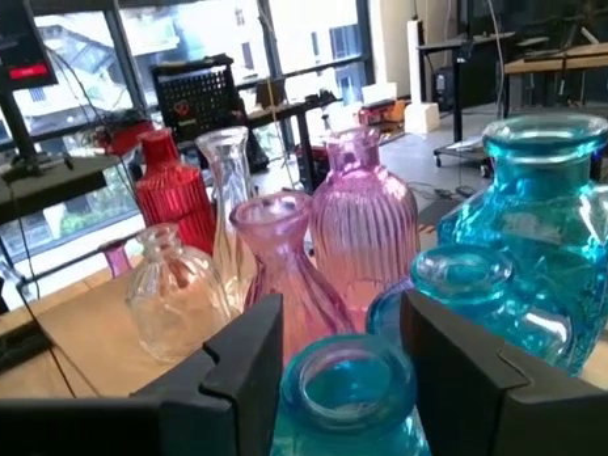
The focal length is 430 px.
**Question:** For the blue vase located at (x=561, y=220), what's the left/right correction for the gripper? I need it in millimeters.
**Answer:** 89 mm right

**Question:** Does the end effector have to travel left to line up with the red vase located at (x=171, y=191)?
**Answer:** yep

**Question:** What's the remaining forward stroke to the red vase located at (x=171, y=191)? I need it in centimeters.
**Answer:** 25.5 cm

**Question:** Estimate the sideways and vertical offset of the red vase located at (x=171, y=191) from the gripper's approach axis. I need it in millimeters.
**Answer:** 124 mm left, 36 mm down

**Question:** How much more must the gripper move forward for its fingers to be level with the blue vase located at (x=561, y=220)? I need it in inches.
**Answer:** 2.4 in

